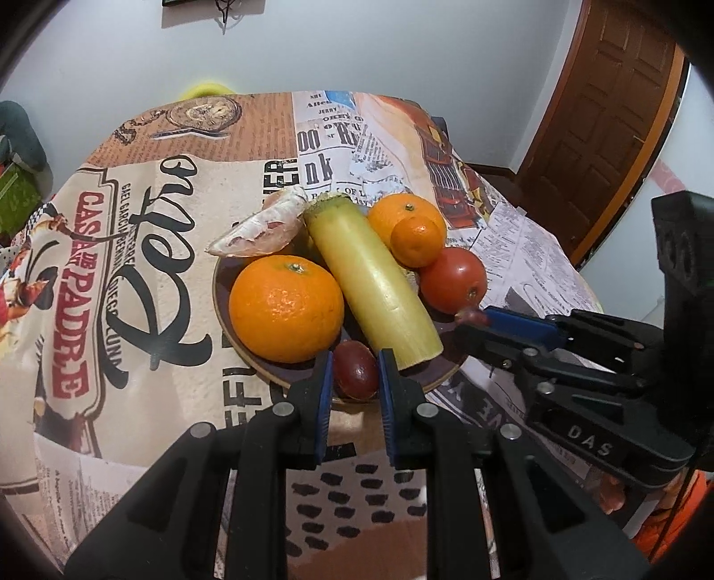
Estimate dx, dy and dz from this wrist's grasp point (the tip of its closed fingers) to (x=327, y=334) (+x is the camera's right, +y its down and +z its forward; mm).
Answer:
(-15, -12, 2)

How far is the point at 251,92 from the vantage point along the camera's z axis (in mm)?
875

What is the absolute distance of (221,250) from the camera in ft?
0.434

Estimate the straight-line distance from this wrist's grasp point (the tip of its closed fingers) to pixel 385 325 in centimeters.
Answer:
2.4

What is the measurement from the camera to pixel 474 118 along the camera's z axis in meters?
1.370

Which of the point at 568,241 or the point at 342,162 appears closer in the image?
the point at 342,162

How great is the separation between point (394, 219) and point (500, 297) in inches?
4.75

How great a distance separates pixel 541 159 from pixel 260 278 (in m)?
2.187

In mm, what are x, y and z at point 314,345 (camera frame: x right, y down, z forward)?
(-21, 28, 129)

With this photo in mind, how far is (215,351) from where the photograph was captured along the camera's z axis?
15.2 centimetres

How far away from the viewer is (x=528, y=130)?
1525mm

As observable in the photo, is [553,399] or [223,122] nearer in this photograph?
[553,399]

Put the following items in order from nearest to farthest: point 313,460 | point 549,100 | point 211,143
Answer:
1. point 313,460
2. point 211,143
3. point 549,100

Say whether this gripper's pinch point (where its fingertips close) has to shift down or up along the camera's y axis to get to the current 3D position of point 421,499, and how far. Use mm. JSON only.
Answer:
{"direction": "down", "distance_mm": 83}

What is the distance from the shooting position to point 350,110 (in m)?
0.386

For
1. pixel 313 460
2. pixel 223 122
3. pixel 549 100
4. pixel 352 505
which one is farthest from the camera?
pixel 549 100

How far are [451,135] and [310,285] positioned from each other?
1.722 meters

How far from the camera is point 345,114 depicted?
37.7cm

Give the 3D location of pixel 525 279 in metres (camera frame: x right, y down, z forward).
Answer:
(0.172, -0.008, 0.244)

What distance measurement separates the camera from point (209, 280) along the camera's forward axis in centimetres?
18.6

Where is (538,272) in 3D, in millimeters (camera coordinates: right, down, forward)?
(203, -17, 261)

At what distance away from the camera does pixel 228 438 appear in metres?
0.065

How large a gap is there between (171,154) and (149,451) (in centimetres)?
33.1

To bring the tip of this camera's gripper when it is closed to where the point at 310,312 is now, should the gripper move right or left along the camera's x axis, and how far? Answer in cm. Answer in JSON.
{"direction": "left", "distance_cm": 2.2}

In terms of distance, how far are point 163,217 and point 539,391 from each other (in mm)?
306

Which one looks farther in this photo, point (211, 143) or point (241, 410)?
point (211, 143)

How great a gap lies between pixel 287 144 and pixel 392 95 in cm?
112.2
